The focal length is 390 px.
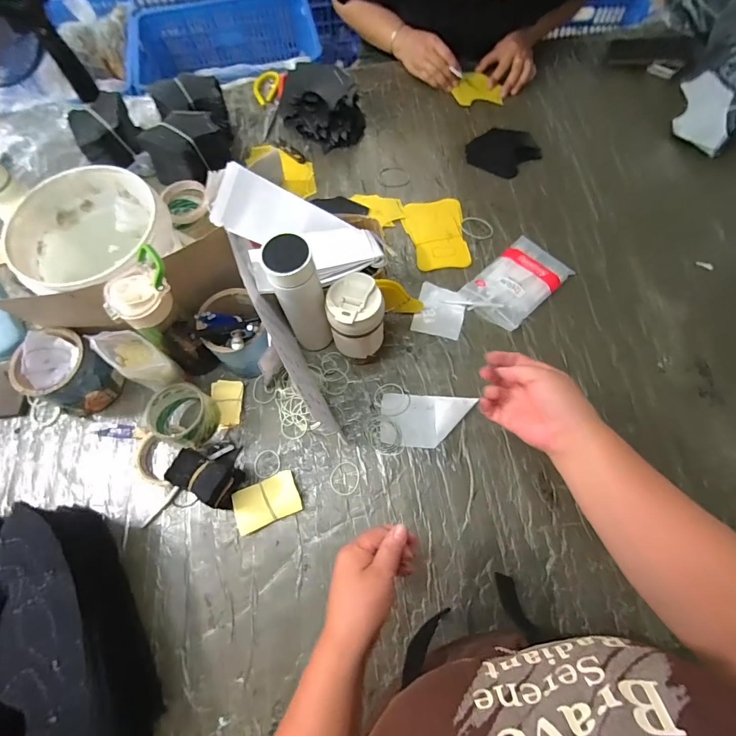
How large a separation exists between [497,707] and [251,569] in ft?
1.304

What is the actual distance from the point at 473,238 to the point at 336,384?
38.1 cm

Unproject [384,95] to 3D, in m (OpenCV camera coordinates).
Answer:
(0.037, -0.606, 0.865)

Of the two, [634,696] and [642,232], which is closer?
[634,696]

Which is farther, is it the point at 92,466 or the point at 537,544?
the point at 92,466

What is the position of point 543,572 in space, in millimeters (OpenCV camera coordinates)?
(240, 279, 532)

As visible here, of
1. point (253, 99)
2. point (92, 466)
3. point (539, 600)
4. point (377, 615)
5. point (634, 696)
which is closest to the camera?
point (634, 696)

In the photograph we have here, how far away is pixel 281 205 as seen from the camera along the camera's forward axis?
633 millimetres

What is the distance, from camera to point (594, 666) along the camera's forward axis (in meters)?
0.246

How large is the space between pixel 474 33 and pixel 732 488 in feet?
3.180

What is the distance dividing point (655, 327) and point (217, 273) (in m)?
0.715

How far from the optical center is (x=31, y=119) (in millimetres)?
763

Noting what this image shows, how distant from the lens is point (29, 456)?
0.624 m

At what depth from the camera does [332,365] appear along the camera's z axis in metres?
0.657

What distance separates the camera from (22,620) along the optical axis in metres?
0.432

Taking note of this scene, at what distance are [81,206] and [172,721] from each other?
2.425 feet

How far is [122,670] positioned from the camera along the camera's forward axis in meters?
0.468

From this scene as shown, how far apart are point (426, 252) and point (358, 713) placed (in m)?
0.651

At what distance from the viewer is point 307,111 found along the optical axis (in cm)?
79.4

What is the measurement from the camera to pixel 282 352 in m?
0.478

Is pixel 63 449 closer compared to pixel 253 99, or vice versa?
pixel 63 449

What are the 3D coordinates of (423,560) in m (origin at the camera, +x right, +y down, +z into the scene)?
(0.078, 0.270, 0.546)

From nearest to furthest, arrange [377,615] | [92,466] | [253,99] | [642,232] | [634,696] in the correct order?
[634,696], [377,615], [92,466], [642,232], [253,99]
